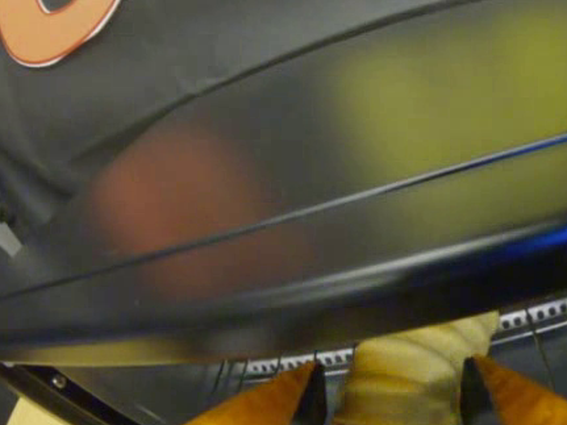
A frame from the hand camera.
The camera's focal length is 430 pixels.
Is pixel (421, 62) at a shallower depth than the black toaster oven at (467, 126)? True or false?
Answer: False
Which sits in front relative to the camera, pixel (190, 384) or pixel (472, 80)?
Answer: Pixel (472, 80)
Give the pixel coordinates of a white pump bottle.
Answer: No white pump bottle in view
